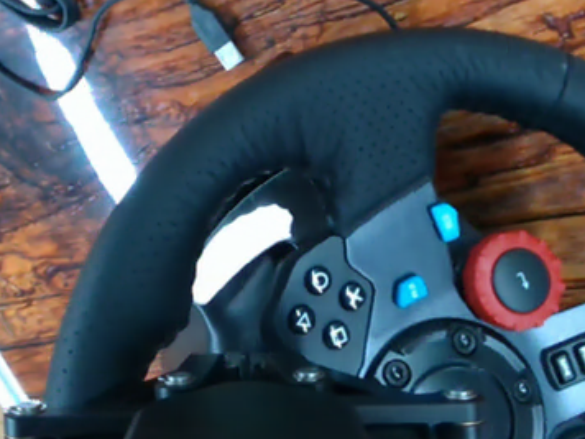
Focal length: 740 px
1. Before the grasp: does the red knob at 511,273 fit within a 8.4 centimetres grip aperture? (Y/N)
Y
